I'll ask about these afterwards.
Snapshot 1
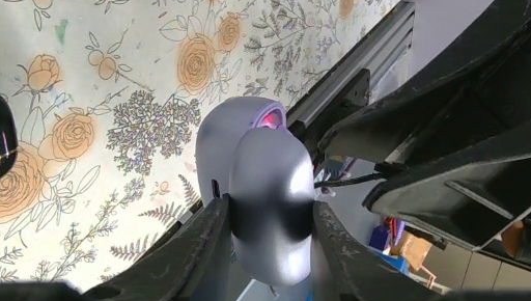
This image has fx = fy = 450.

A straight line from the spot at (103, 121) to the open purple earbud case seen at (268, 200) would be 17 centimetres long.
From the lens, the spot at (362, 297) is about 7 centimetres away.
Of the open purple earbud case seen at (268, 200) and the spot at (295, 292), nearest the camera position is the open purple earbud case seen at (268, 200).
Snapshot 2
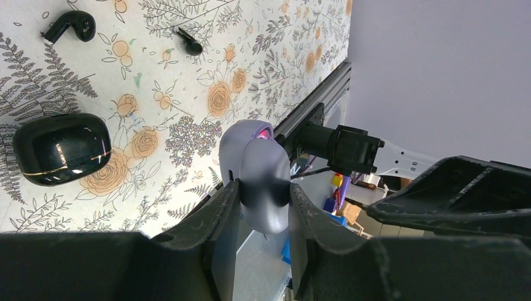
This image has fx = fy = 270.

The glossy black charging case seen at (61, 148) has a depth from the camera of 17 centimetres.
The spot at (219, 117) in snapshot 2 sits 33 centimetres from the camera.
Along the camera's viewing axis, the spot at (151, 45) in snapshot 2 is 23 centimetres out.
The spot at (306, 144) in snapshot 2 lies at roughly 54 centimetres from the camera.
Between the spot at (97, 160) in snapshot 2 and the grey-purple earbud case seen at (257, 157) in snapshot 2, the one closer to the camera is the grey-purple earbud case seen at (257, 157) in snapshot 2.
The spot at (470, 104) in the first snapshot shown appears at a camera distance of 22 centimetres.
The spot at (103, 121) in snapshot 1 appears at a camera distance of 26 centimetres.
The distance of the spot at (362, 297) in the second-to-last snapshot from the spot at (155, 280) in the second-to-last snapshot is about 4 centimetres.
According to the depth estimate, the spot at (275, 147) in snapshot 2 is 14 centimetres from the camera.
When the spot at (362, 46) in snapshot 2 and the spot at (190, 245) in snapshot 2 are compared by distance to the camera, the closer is the spot at (190, 245) in snapshot 2.
